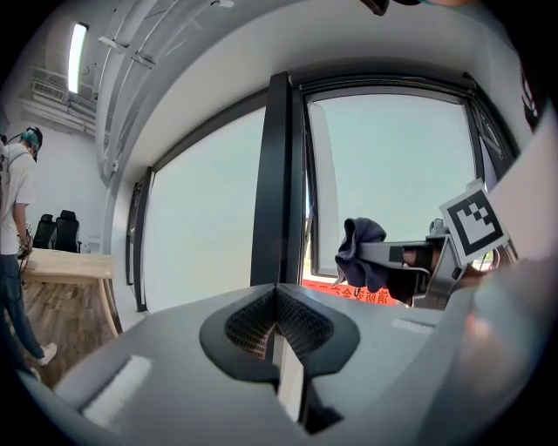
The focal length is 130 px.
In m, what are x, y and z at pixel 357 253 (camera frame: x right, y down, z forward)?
(0.117, 0.047, 0.173)

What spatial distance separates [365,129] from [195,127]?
1001 millimetres

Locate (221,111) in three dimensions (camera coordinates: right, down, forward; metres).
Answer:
(-0.322, -0.644, 0.599)

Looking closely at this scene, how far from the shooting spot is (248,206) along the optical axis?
1.781ft

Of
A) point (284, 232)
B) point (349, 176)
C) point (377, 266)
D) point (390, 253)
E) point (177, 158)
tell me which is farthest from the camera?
point (177, 158)

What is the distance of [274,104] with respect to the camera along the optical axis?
14.21 inches

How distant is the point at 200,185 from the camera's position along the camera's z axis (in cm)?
71.5

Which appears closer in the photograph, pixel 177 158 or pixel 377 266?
pixel 377 266

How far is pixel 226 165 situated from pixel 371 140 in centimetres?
68.6

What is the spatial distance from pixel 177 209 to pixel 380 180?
1.174 m

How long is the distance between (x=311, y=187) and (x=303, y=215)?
0.245 m

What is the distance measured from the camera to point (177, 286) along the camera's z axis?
2.384 ft

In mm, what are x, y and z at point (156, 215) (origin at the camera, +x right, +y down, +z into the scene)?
(-1143, -55, 987)

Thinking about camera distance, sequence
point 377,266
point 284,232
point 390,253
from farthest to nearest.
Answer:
point 284,232 > point 377,266 > point 390,253

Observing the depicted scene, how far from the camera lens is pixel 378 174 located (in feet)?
1.381

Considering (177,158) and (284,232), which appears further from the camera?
(177,158)

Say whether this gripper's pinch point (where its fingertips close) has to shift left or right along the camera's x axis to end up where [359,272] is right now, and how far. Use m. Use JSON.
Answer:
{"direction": "right", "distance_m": 0.111}

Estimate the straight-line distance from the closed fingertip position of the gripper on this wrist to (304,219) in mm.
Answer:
213

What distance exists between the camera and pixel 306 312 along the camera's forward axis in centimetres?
7.2

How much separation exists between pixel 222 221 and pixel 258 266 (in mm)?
377

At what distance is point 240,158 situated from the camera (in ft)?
1.974

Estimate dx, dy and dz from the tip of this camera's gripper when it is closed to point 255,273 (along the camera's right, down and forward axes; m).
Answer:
(-0.060, 0.073, 0.192)

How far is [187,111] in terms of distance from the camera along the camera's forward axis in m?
0.562

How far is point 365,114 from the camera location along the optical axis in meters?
0.397

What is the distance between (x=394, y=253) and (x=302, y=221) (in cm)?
19.9

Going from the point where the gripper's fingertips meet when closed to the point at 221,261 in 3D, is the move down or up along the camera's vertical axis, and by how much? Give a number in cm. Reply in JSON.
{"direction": "down", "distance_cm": 13.5}

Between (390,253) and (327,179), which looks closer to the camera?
(390,253)
